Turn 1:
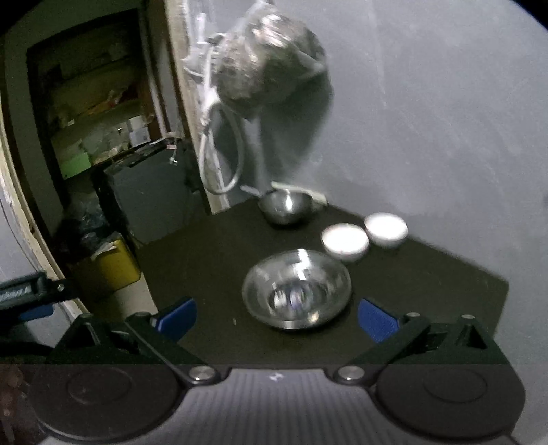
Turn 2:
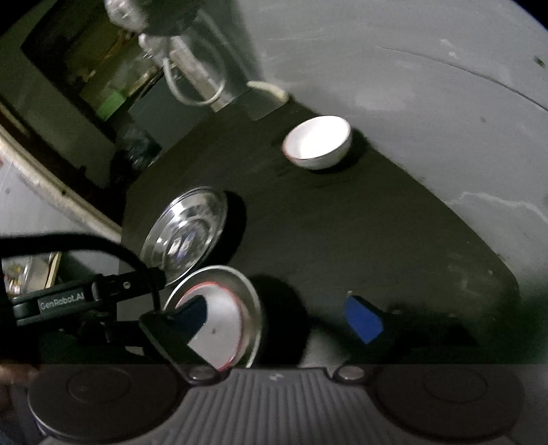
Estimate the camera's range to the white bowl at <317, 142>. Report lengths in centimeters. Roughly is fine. 31 cm
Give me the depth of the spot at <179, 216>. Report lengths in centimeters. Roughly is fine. 38 cm
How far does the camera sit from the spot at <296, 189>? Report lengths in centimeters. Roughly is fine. 32 cm
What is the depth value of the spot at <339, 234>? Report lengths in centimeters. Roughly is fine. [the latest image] 25 cm
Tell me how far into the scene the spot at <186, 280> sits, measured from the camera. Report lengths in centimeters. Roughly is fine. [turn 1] 48 cm
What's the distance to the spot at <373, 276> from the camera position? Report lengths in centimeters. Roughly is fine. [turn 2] 21 cm
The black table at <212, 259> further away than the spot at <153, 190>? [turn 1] No
